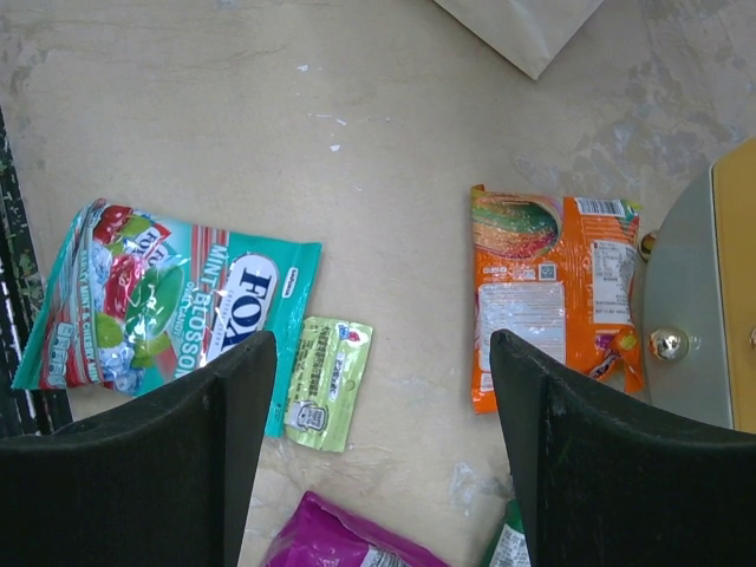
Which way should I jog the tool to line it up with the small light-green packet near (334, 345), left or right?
left
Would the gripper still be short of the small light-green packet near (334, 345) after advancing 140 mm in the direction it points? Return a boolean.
false
